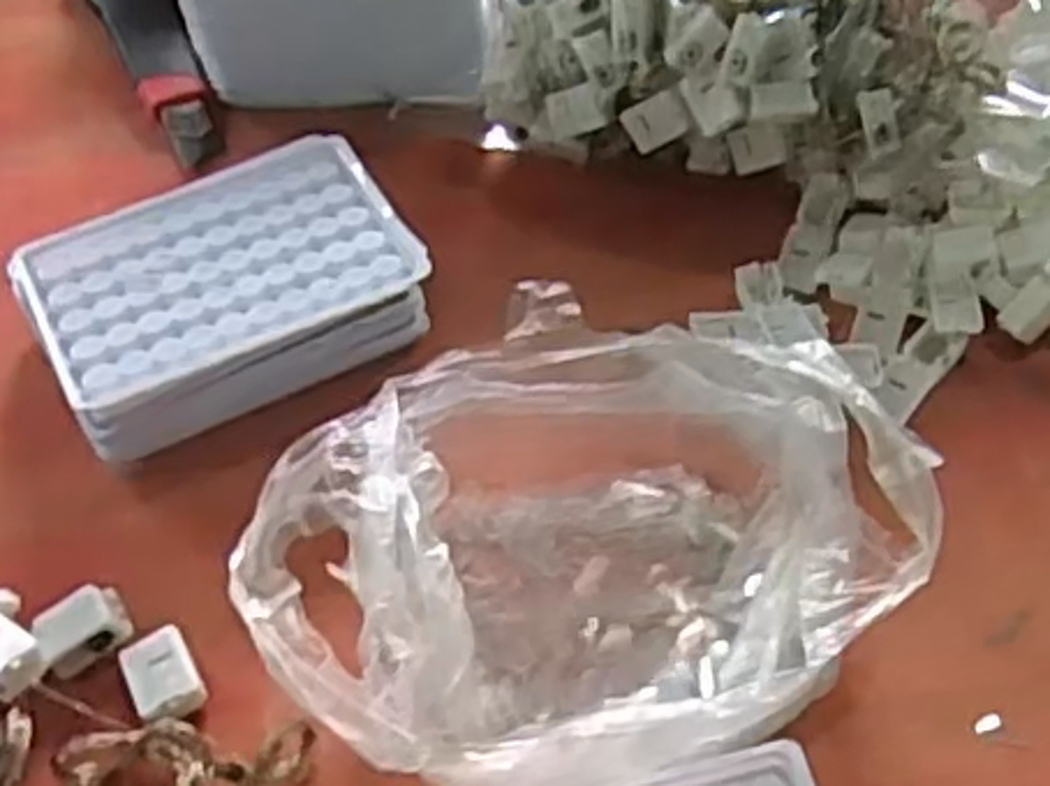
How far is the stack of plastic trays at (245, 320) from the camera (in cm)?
50.1
